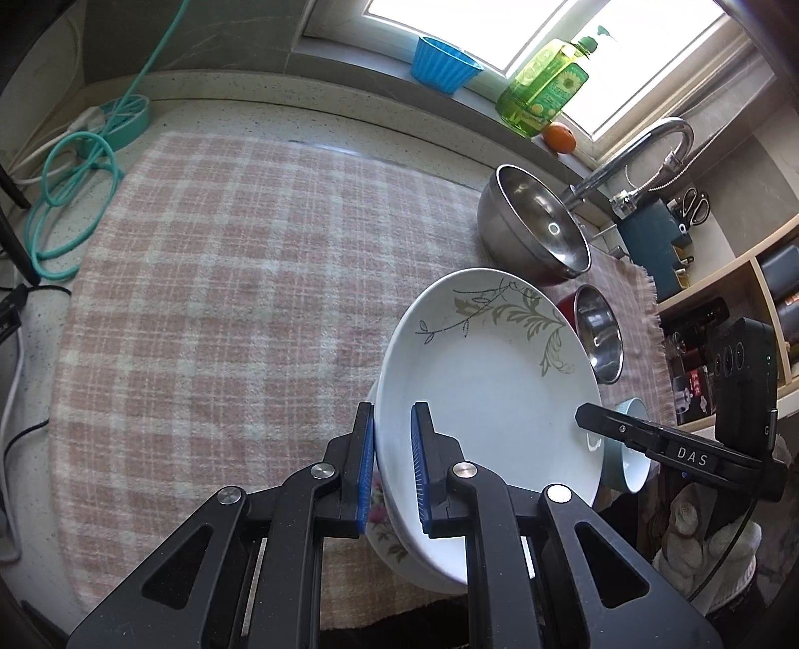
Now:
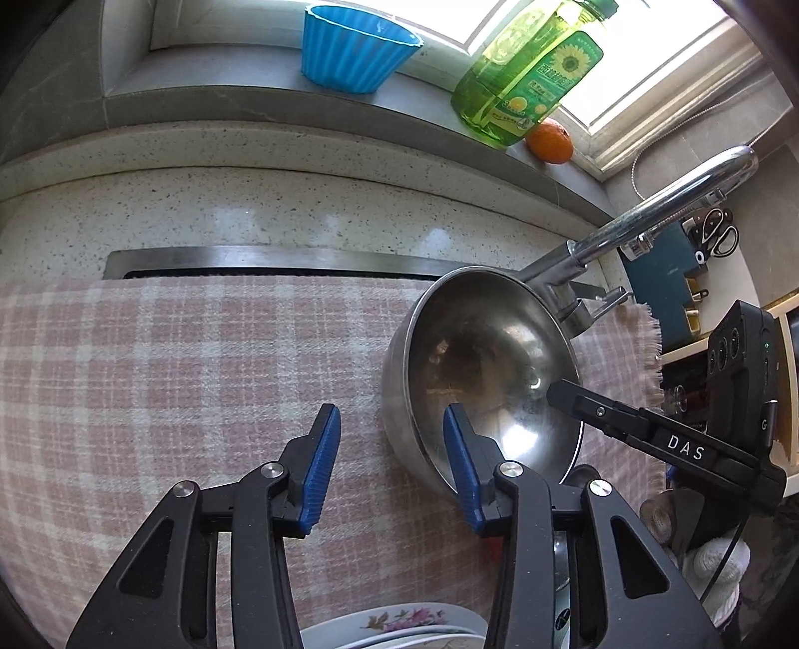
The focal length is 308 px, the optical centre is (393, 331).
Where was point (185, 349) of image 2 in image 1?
[366, 180]
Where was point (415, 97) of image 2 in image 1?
[475, 101]
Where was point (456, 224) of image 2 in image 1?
hidden
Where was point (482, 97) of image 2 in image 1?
[515, 105]
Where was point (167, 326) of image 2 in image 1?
[354, 169]
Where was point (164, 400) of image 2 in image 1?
[354, 196]
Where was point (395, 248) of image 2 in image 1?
[465, 184]
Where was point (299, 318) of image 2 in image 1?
[427, 187]
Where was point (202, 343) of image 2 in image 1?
[377, 181]
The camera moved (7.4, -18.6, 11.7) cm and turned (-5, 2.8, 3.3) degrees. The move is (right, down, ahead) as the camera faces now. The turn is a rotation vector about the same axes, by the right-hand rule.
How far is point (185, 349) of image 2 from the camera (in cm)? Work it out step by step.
Same point in image 1: (366, 180)
Lens distortion: too large to triangulate
Depth by eye ≈ 15.2 cm
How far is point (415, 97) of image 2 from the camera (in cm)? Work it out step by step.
Same point in image 1: (475, 101)
Lens distortion: too large to triangulate
Depth by eye ≈ 25.9 cm
